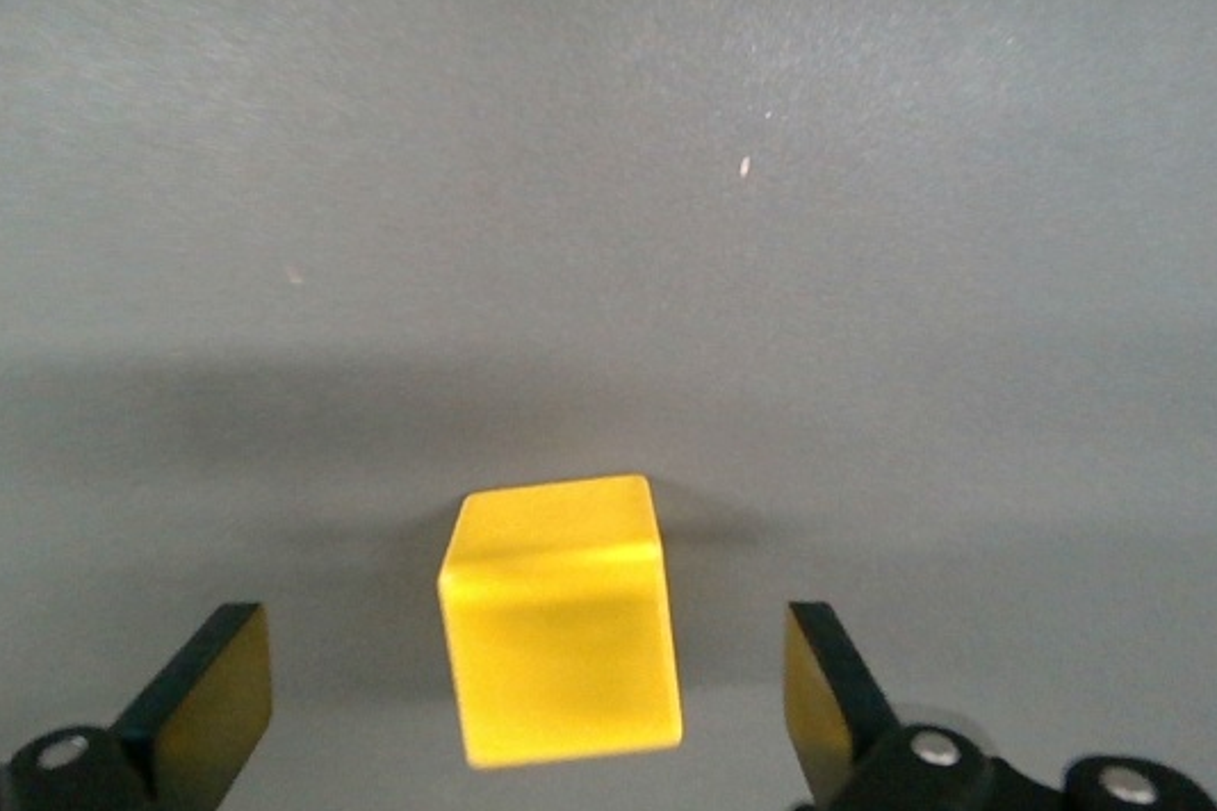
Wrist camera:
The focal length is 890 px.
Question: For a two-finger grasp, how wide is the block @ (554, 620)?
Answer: 4.9 centimeters

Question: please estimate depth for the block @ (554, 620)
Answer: 18.9 centimeters

